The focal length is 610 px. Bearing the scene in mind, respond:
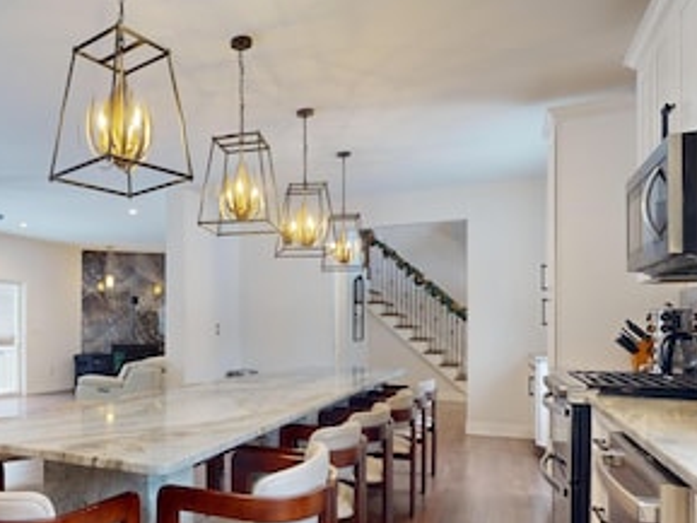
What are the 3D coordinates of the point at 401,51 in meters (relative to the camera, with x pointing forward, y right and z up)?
(3.61, 0.22, 1.10)

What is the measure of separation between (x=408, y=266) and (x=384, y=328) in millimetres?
1100

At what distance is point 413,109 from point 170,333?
3240 mm

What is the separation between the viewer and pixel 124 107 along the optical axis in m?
2.03

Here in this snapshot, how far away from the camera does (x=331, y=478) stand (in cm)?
189

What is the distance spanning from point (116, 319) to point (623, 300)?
27.9 feet

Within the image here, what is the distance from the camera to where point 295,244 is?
4.35 metres

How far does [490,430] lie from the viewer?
6.59 m

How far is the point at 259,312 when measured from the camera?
7.50m

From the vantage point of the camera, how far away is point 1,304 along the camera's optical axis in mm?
8728

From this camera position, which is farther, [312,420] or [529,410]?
[529,410]

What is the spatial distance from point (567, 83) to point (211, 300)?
395cm

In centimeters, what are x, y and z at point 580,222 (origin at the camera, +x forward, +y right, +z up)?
(474, 145, 22)

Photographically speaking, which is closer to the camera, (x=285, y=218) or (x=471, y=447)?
(x=285, y=218)

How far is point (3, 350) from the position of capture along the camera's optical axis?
8660 millimetres

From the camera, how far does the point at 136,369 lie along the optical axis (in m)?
5.61

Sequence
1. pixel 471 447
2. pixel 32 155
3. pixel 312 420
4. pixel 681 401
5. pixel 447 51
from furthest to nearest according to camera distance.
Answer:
1. pixel 471 447
2. pixel 32 155
3. pixel 447 51
4. pixel 312 420
5. pixel 681 401

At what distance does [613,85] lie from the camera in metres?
4.44

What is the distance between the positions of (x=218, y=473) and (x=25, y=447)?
3.82 feet

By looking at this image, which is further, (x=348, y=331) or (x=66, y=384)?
(x=66, y=384)

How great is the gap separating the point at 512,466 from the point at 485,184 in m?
2.96

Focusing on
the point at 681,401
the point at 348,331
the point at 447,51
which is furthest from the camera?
the point at 348,331

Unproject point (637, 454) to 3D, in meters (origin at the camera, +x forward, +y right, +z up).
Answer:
(1.70, 0.67, -0.48)
